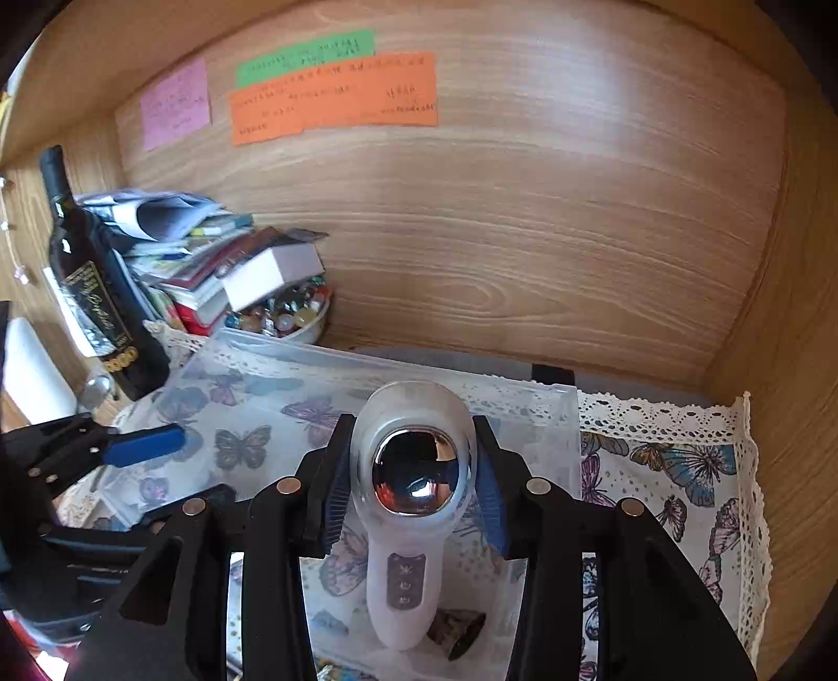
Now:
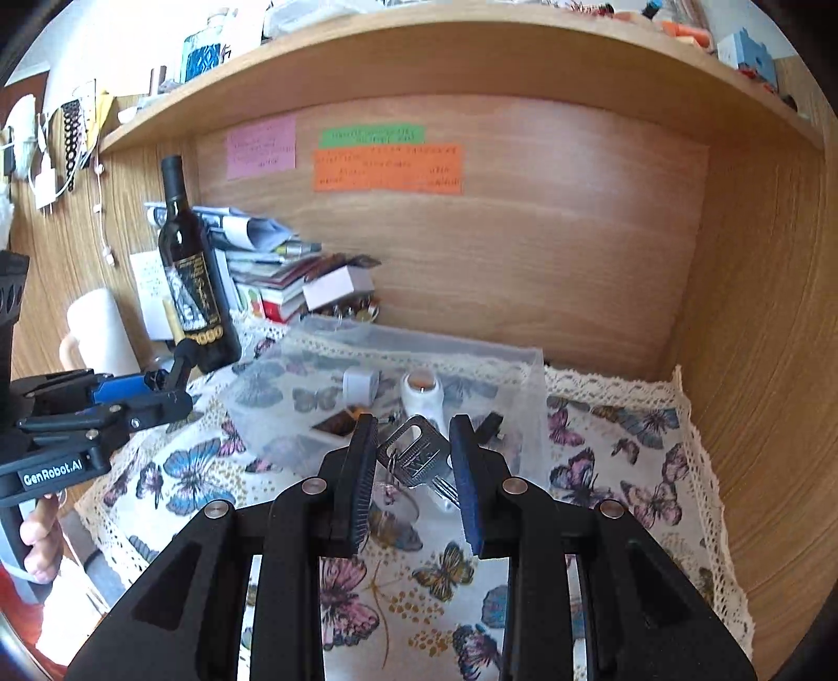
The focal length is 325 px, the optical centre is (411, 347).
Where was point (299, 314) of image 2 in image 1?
[224, 317]
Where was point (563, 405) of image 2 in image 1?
[594, 449]
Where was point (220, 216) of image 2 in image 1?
[110, 207]
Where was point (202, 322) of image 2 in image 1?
[110, 346]
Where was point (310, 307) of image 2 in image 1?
[235, 308]
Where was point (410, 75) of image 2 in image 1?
out of view
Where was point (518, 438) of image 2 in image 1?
hidden
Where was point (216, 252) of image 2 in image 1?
[114, 252]
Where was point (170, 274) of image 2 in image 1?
[64, 293]
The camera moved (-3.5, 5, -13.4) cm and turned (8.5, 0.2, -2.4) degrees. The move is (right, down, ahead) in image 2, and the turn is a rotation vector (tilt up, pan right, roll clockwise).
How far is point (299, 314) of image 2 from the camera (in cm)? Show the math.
Match in image 1: (224, 317)
Lens distortion: too large to triangulate
Depth ≈ 42.4 cm
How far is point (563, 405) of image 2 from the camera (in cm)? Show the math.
Match in image 1: (594, 449)
Lens distortion: too large to triangulate
Depth ≈ 33.5 cm
